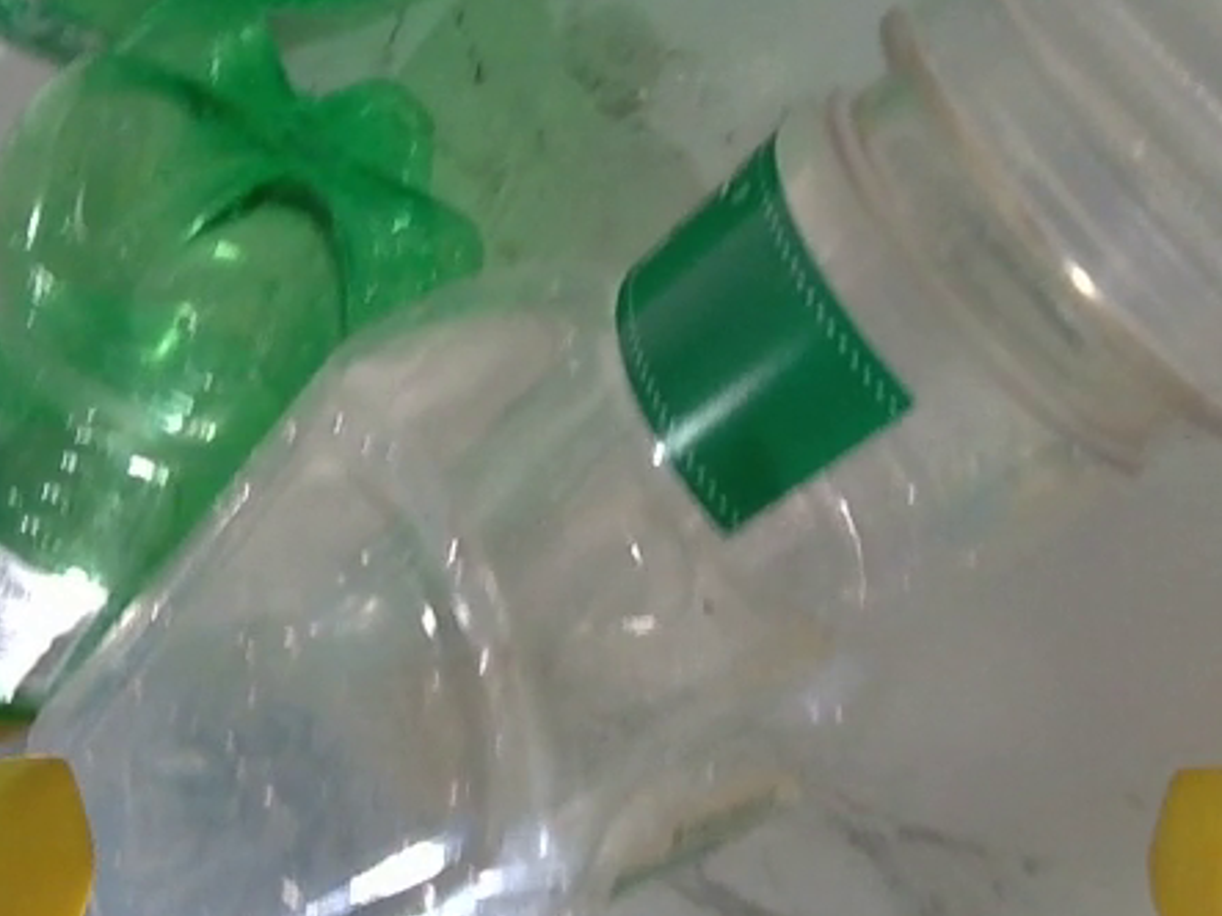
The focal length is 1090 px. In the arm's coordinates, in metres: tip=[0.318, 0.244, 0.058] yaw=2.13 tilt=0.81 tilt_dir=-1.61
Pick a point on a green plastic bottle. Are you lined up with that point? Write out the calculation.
Green plastic bottle: pixel (194, 222)
Spot straight below the gripper: (621, 822)
Offset right in the image ≈ -0.062 m
Offset up in the image ≈ 0.058 m
Image right, in the arm's axes = (cos(yaw), sin(yaw)) = (cos(2.13), sin(2.13)) = (-0.531, 0.848)
Image up, in the arm's axes = (-sin(yaw), cos(yaw)) = (-0.848, -0.531)
Move = offset right × image right + offset up × image up = -0.062 × (-0.531, 0.848) + 0.058 × (-0.848, -0.531) = (-0.016, -0.083) m
New position = tip + move = (0.318, 0.244) + (-0.016, -0.083) = (0.302, 0.161) m
Length of the move = √((-0.016)² + (-0.083)²) = 0.085 m
Lined up (within 0.02 m)? 0.085 ≥ 0.02, so no
